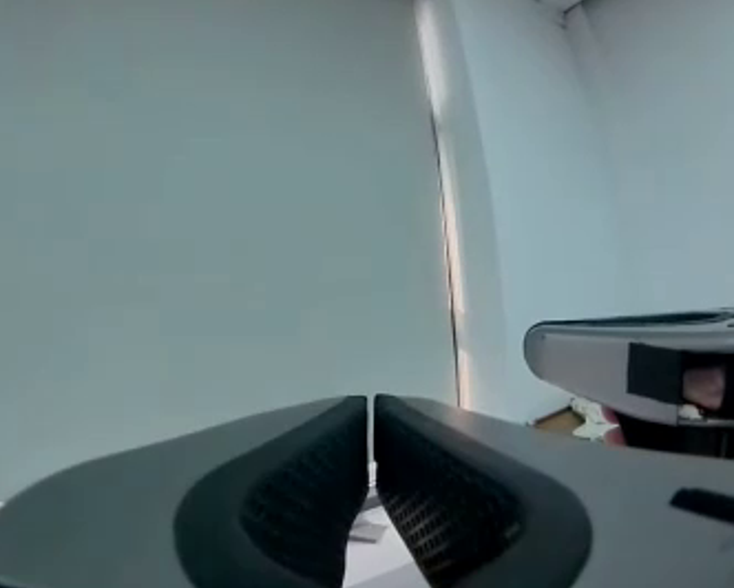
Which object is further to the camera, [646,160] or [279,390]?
[646,160]

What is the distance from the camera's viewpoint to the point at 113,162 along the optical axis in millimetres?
847

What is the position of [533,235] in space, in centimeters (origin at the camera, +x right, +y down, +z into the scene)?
(72.6, -23.8, 134.1)

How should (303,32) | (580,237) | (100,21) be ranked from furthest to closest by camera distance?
(580,237)
(303,32)
(100,21)

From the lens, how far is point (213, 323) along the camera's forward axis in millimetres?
1003

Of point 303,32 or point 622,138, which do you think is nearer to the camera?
point 303,32

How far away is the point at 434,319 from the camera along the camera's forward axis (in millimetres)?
1379

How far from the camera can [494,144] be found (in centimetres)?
125.0

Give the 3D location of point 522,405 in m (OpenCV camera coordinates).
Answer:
(0.630, 0.472, 1.295)

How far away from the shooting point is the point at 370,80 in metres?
1.248

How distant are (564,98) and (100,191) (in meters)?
2.276

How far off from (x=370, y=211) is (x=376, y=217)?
0.123 ft

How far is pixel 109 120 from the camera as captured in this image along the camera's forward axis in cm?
82.6

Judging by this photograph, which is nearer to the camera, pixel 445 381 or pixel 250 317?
pixel 250 317

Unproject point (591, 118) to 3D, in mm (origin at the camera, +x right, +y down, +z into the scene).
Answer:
(1451, -1077, 1696)

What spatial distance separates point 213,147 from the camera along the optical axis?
0.985 metres

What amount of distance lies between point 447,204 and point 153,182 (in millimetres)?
1146

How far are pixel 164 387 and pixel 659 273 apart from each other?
2442mm

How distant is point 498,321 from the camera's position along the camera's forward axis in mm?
1251

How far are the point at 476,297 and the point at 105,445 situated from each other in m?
1.393

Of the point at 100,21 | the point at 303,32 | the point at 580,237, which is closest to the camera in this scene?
the point at 100,21

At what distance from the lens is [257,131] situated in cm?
104.8
